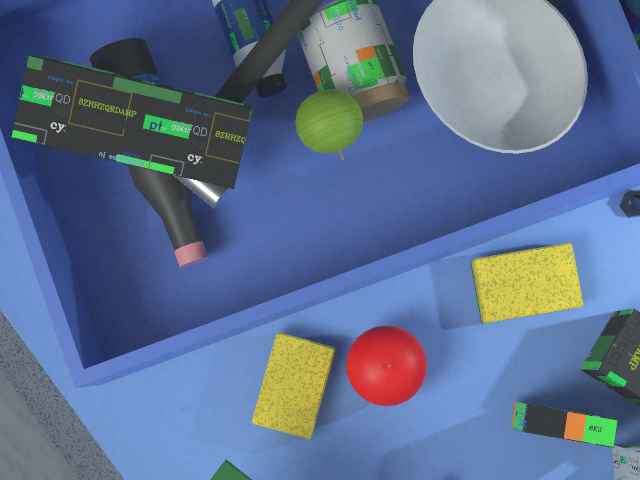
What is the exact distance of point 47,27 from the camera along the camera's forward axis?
1.17 metres

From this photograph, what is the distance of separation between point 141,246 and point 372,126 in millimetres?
269

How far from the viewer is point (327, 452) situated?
112.5 cm

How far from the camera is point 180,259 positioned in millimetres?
1103

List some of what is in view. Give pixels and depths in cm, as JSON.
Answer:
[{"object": "box", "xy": [564, 424], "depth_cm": 105.2}]

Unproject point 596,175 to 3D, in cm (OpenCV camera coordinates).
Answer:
(28.6, -6.7, 115.2)

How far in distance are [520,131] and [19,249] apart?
0.52 meters

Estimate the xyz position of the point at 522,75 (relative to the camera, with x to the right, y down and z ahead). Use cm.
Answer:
(20.3, -16.5, 111.4)

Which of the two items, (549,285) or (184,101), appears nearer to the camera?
(184,101)

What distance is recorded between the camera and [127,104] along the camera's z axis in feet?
3.25

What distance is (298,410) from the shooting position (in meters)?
1.10

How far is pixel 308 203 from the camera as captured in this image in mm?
1150

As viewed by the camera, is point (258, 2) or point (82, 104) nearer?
point (82, 104)

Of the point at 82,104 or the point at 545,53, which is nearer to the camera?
the point at 82,104

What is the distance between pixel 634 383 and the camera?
1.06 meters

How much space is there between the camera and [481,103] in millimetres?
1094

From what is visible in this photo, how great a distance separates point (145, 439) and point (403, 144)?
401mm

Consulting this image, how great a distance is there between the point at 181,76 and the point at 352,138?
0.22 meters
